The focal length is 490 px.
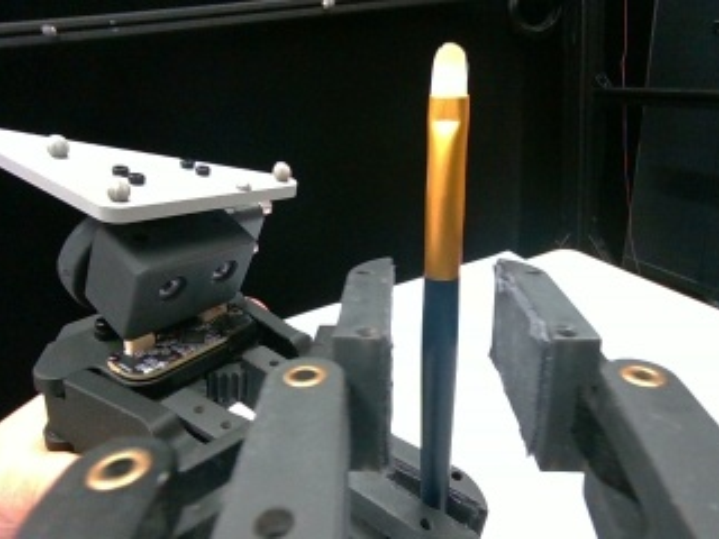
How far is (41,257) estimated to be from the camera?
1073 mm

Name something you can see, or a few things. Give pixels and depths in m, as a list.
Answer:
- thin brush (443, 214): 0.084 m

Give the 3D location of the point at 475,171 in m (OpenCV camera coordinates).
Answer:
(0.353, -0.296, 1.455)

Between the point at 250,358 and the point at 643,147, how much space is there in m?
1.566

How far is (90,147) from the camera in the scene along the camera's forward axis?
0.540 feet

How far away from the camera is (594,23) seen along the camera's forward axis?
125.8cm

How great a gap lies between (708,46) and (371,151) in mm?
934

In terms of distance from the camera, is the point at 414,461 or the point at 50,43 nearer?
the point at 414,461

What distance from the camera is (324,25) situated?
3.763 feet

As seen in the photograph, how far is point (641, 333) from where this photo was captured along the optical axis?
0.453 metres

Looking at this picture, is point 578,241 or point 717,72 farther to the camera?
point 578,241

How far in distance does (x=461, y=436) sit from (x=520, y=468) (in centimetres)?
5.2

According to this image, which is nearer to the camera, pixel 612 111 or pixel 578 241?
pixel 612 111

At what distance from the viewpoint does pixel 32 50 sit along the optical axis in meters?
0.959

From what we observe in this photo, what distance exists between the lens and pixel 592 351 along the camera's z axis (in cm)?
7.3

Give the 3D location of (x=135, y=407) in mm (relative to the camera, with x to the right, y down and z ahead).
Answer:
(-59, 37, 136)

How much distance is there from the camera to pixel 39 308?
1101 mm

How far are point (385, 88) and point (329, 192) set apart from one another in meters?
0.302
